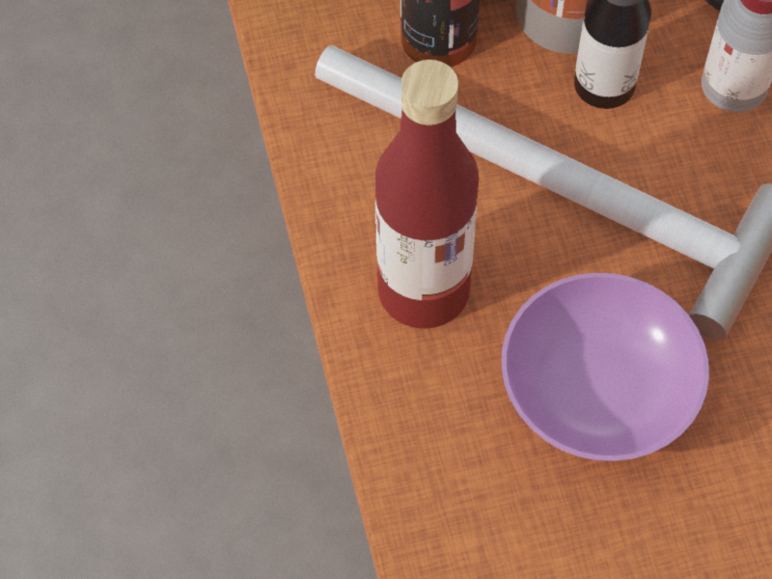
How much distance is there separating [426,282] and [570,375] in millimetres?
115

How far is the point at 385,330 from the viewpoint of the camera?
106.7cm

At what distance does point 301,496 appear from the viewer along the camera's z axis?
1792mm

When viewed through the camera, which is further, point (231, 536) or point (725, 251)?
point (231, 536)

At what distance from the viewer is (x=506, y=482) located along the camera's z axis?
1019 mm

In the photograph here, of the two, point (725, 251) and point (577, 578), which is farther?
point (725, 251)

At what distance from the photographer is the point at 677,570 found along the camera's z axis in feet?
3.25

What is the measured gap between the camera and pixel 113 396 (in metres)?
1.85

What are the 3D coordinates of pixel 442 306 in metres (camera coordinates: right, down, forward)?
(0.035, 0.011, 1.045)

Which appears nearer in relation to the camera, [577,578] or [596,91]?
[577,578]

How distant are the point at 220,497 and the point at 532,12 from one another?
81.6 cm

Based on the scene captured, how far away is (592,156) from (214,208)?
0.90 meters

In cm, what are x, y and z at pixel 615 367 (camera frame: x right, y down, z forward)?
(14.5, 4.9, 105.0)

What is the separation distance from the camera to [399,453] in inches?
40.47

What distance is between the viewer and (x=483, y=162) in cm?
112.6

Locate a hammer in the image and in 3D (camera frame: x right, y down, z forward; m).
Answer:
(596, 194), at (0.138, -0.062, 1.087)

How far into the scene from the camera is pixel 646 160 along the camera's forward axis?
3.693ft

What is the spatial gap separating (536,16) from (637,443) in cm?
31.6
